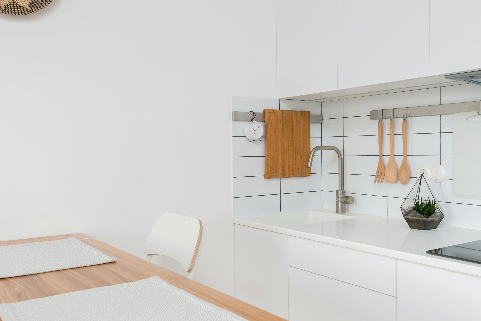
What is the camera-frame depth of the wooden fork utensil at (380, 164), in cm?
242.2
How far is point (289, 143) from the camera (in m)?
2.600
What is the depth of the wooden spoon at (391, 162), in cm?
236.1
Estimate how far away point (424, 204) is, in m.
2.055
